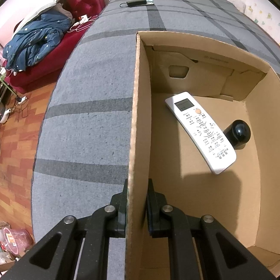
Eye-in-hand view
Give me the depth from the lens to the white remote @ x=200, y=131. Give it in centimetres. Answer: 16.8 cm
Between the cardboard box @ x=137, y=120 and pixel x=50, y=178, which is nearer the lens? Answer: the cardboard box @ x=137, y=120
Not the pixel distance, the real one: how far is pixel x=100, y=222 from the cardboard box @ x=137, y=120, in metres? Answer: 0.063 m
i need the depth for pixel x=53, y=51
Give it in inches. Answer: 29.4 in
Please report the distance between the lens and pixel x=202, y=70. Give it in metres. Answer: 0.162 m
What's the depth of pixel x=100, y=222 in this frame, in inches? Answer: 2.4 in
